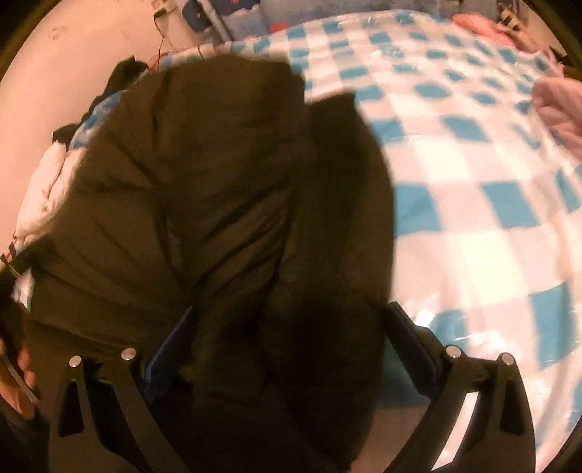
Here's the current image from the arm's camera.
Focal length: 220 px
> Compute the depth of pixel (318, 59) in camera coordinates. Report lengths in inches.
16.0
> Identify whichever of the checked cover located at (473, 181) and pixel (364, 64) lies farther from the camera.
pixel (364, 64)
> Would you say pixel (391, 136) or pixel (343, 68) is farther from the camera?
pixel (343, 68)
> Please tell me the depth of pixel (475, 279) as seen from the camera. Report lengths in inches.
4.6
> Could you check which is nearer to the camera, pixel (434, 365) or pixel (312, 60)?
pixel (434, 365)
